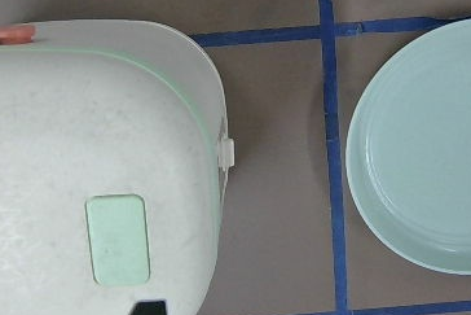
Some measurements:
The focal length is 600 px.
From the image, the width of the button at (120,237) is estimated at 2.6cm.
The button at (120,237) appears at a camera distance of 27.3cm.
